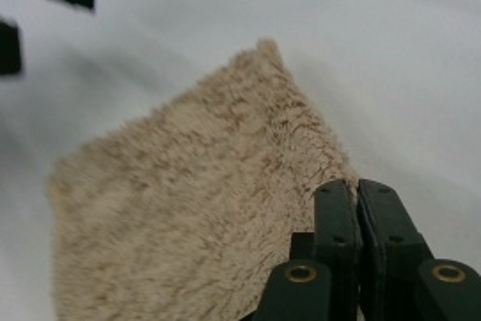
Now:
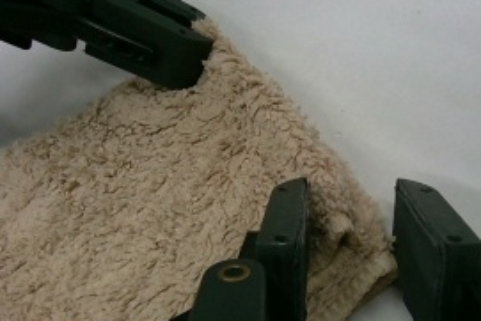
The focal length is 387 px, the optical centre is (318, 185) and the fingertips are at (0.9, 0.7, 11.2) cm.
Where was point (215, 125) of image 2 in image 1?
[260, 140]
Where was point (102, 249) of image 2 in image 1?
[161, 242]
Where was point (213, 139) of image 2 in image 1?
[257, 154]
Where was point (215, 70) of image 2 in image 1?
[263, 80]
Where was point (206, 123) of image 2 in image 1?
[252, 137]
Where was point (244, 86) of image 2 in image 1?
[289, 103]
